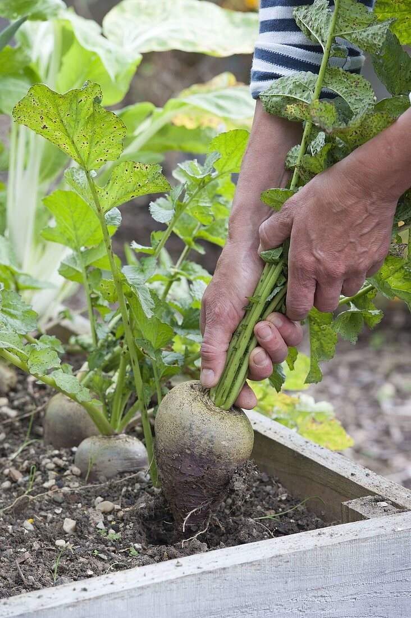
Between the green stem near (265, 281) and the point at (409, 179), the distance is 18.9 centimetres.
Seen from the camera, the green leaf near (73, 123) lies at a depth of 100.3 centimetres.
Seen from the camera, the large radish root near (198, 451) lies at a depth of 102.4 centimetres.
For the point at (58, 472) versus the green stem near (265, 281), the deeper object is the point at (58, 472).
In this image, the depth of the point at (346, 203) is roughly 94.5 centimetres.
The image puts the point at (409, 179) at a depth of 93.2 centimetres.
From the lens, the point at (3, 444) is about 135.7 centimetres away.
